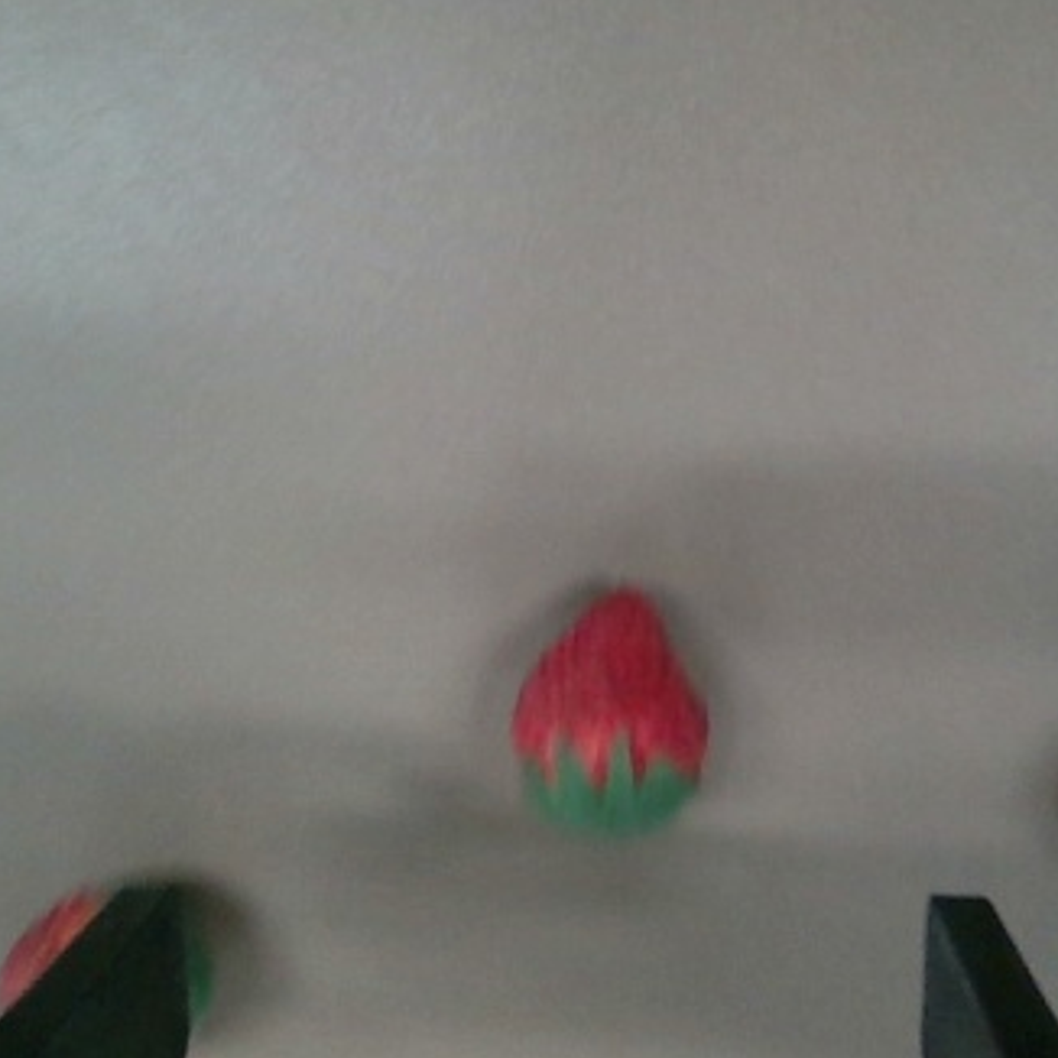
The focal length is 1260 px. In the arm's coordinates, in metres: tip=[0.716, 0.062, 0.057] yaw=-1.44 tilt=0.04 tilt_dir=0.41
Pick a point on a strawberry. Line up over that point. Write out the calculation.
Strawberry: at (611, 718)
Going straight down, the gripper lands at: (582, 832)
Offset right in the picture: about 0.004 m
Offset up in the picture: about 0.019 m
Picture right, in the arm's axes = (cos(yaw), sin(yaw)) = (cos(-1.44), sin(-1.44)) = (0.130, -0.991)
Picture up, in the arm's axes = (-sin(yaw), cos(yaw)) = (0.991, 0.130)
Move = offset right * picture right + offset up * picture up = 0.004 * (0.130, -0.991) + 0.019 * (0.991, 0.130) = (0.019, -0.001) m
Target = tip + move = (0.716, 0.062) + (0.019, -0.001) = (0.735, 0.061) m
Distance to move = sqrt(0.019^2 + (-0.001)^2) = 0.019 m
Lined up to begin with (within 0.02 m)? 0.019 < 0.02, so yes
